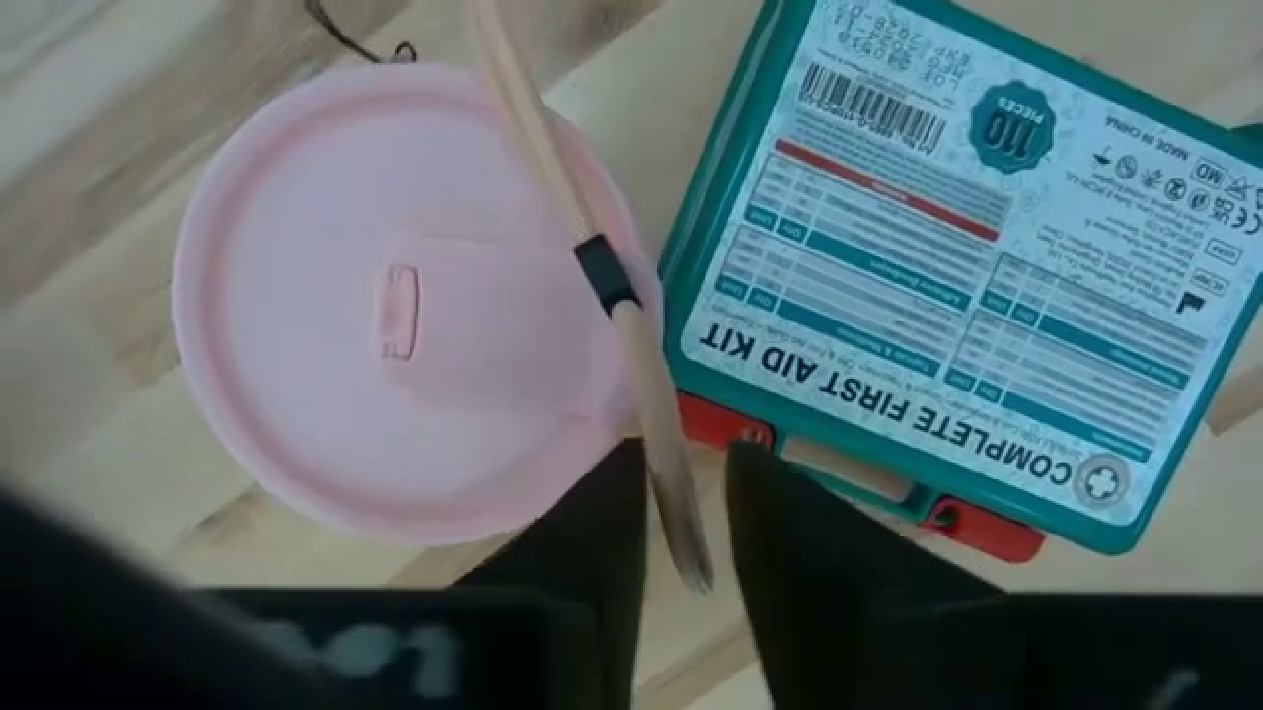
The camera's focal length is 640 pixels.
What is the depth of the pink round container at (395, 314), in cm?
11.8
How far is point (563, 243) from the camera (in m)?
0.118
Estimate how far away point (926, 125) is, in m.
0.154
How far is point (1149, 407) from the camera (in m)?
0.165
